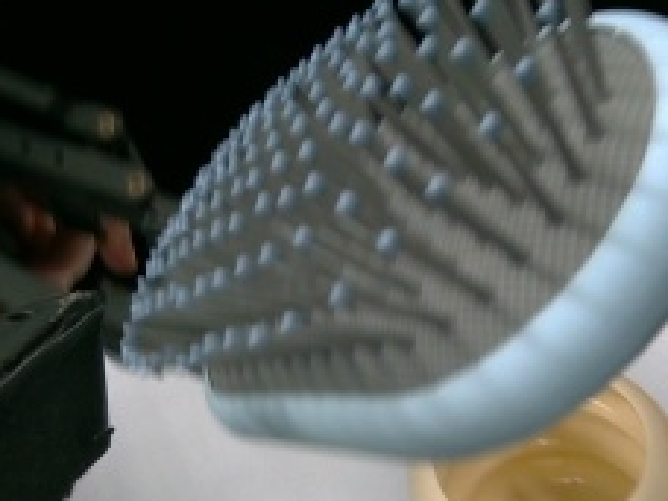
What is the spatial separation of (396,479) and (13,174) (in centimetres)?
25.8

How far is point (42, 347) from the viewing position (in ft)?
0.291

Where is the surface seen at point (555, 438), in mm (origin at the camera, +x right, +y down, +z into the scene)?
(99, 84, 279)

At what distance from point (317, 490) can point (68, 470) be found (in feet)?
0.969

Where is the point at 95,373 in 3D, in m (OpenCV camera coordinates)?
(-0.037, 0.019, 0.101)

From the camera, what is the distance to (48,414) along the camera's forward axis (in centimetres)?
8.8

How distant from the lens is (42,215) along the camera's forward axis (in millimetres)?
206

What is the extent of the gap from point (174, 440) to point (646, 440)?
0.320m

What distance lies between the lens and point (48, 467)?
89 mm

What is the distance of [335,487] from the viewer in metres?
0.366

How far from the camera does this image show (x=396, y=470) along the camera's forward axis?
36.1cm

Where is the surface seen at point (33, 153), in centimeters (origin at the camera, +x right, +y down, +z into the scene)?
(-8.8, -2.8, 18.9)

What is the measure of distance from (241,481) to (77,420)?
1.049ft

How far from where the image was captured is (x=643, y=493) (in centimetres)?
20.4

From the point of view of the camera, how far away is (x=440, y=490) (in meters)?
0.229

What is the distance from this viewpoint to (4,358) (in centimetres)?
8.4
